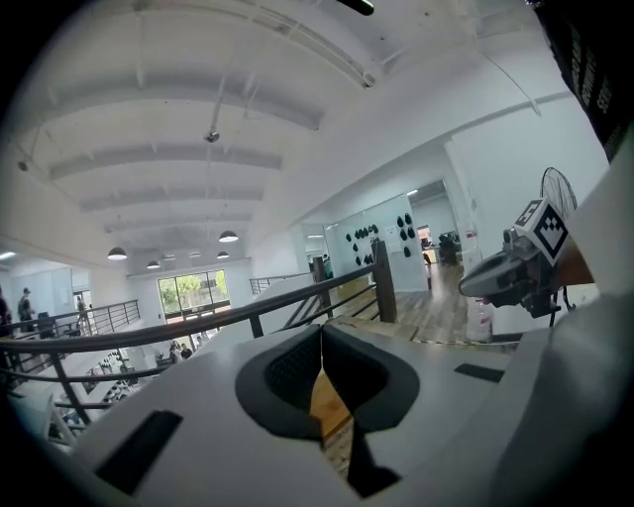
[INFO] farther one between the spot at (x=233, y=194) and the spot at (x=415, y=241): the spot at (x=233, y=194)
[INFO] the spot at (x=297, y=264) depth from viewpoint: 12.6 feet
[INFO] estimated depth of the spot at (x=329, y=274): 15.3 feet
